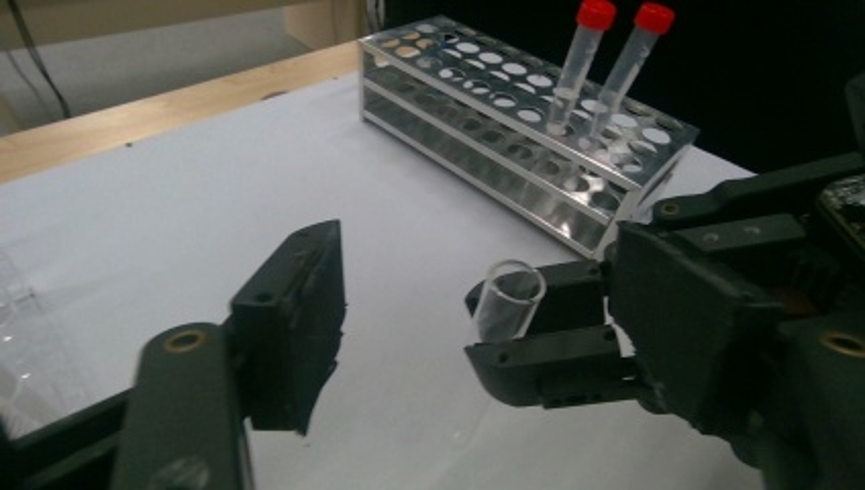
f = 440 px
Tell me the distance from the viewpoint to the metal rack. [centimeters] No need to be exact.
31 cm
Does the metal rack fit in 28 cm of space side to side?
yes
